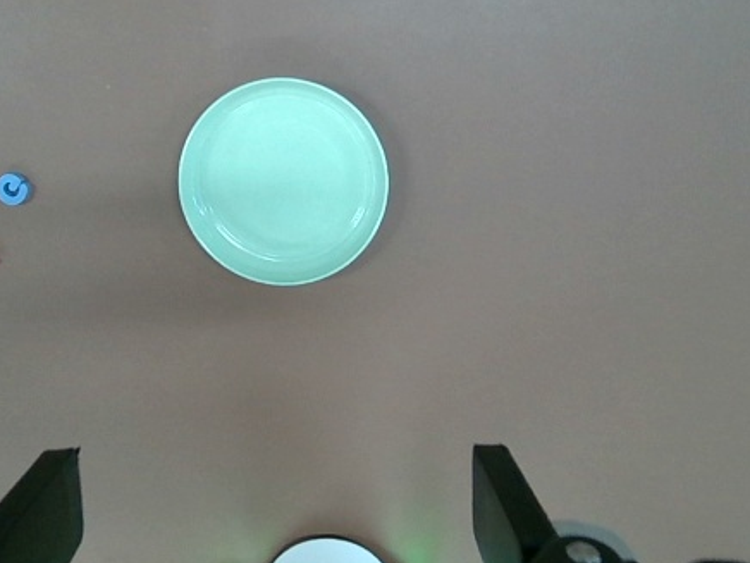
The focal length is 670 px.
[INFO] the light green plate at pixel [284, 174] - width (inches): 8
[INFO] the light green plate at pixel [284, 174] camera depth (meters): 0.65
